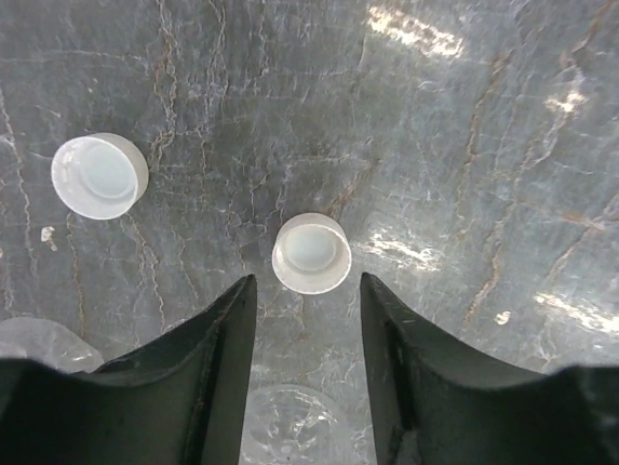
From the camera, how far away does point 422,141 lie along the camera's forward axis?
0.163 metres

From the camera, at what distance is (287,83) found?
0.154m

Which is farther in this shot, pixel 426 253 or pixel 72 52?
pixel 426 253

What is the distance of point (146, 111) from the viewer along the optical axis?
15.8 centimetres

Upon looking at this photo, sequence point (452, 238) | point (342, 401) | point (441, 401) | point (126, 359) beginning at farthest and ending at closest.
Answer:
point (342, 401), point (452, 238), point (126, 359), point (441, 401)

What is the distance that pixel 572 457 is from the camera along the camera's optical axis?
0.115 ft

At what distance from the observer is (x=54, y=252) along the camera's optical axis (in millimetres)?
179

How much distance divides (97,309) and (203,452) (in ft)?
0.443

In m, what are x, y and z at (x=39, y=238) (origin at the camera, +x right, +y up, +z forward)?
(-0.113, -0.002, 0.177)

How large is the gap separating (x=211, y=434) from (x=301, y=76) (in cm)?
12.0

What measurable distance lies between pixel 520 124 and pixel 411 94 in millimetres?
45

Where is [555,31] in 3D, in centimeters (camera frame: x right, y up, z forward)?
(8.8, 7.2, 14.8)

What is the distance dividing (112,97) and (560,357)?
0.751 ft

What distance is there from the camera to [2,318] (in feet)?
0.628

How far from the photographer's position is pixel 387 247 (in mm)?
180

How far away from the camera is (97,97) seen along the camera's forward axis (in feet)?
0.510

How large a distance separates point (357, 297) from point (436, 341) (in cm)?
10.1

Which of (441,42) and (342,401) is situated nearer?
(441,42)

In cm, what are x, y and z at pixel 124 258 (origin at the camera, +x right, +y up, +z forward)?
(-7.9, -1.1, 18.1)

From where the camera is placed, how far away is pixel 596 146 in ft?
0.539

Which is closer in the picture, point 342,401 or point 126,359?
point 126,359

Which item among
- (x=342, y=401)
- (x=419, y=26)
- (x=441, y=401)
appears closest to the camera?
(x=441, y=401)

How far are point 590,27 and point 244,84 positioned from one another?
0.411 ft
